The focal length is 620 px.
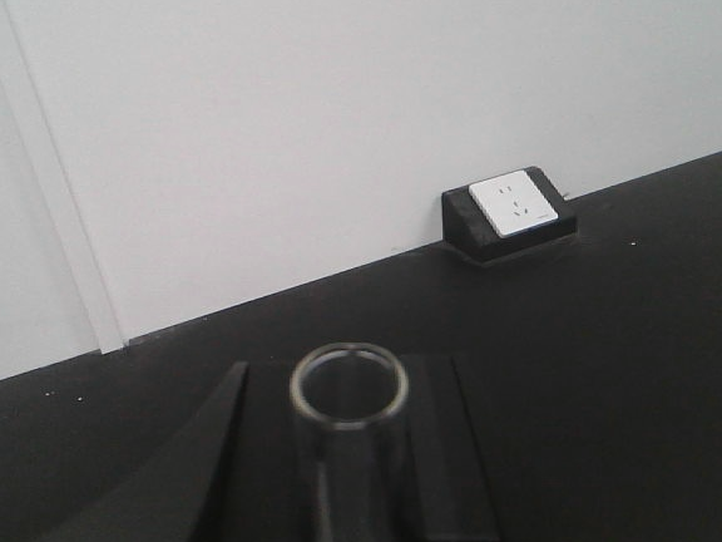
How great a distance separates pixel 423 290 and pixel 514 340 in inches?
5.47

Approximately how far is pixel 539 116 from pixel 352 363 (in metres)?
0.796

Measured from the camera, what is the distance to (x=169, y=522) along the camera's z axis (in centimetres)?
7.3

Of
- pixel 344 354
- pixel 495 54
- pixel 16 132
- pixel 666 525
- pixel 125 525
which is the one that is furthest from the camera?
pixel 495 54

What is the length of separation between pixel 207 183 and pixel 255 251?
0.101 meters

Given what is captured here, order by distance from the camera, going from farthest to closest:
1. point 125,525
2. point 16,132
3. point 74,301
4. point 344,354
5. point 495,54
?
point 495,54, point 74,301, point 16,132, point 344,354, point 125,525

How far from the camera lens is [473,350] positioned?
0.613m

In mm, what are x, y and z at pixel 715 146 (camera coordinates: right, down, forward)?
(549, -194, 977)

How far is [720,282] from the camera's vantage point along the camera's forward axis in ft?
2.173

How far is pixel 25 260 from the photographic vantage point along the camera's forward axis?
62.5cm

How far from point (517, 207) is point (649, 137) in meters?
0.284

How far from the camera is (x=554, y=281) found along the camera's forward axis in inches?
27.69

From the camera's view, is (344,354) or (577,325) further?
(577,325)

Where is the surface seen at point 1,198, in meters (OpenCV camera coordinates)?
(-0.347, -0.070, 0.595)

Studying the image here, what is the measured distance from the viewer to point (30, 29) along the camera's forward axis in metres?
0.552

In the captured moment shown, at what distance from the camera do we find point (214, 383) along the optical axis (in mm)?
614

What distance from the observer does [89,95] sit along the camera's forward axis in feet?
1.945

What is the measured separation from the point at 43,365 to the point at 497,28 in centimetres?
64.6

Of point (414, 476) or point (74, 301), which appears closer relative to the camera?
point (414, 476)

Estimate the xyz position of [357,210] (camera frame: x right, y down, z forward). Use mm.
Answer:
(-4, -75, 764)

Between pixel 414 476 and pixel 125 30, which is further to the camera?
pixel 125 30

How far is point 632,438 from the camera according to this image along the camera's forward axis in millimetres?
489

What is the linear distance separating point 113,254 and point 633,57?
0.713 metres
